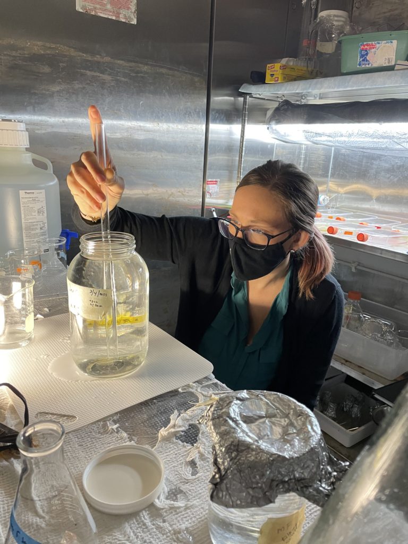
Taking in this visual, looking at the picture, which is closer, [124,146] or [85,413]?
[85,413]

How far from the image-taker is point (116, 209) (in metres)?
1.26

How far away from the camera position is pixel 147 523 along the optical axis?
1.57ft

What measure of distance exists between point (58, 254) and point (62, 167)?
423 millimetres

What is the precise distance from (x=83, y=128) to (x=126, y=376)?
1175 mm

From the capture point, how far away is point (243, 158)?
6.85 feet

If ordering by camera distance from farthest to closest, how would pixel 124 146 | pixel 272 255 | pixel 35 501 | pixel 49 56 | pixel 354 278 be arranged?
pixel 354 278 > pixel 124 146 > pixel 49 56 > pixel 272 255 > pixel 35 501

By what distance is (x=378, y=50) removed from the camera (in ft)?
4.67

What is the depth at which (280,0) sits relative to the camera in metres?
1.97

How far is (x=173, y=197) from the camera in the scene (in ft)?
6.44

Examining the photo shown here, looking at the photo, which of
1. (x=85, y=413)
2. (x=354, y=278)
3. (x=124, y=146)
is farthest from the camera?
(x=354, y=278)

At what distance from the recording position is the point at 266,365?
119cm

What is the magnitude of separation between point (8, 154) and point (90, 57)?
21.2 inches

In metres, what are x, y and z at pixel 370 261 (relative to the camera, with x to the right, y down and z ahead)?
(0.78, -0.05, 1.86)

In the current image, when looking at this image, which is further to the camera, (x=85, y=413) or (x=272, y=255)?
(x=272, y=255)

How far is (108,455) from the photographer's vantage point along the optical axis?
1.84ft

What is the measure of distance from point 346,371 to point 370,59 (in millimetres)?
1258

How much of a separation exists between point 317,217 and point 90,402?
5.07 feet

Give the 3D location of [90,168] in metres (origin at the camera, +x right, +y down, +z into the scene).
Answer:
(-0.25, -0.23, 0.88)

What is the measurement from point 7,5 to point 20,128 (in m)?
0.48

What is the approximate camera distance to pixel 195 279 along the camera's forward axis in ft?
4.46

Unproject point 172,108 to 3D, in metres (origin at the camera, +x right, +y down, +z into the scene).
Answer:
(-0.14, -0.74, 1.81)

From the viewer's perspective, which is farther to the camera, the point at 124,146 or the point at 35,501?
the point at 124,146
